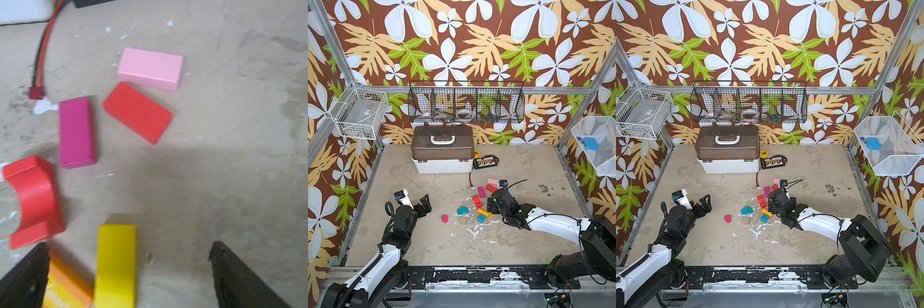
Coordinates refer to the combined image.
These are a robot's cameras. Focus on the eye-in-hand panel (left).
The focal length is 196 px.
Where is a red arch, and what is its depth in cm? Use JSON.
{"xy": [34, 202], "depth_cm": 16.7}
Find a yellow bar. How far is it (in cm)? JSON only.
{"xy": [115, 267], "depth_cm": 14.3}
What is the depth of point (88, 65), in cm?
21.6
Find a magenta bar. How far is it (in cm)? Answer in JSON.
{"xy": [76, 132], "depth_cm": 17.7}
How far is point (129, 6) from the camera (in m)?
0.24
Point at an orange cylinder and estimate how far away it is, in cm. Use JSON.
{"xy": [66, 293], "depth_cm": 14.1}
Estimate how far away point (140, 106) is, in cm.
17.7
